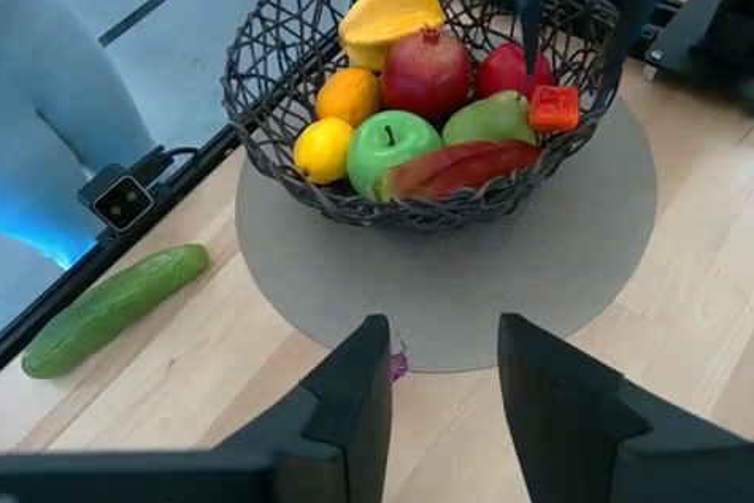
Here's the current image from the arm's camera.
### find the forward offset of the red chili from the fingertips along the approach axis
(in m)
0.256 m

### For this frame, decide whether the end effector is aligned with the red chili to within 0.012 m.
no

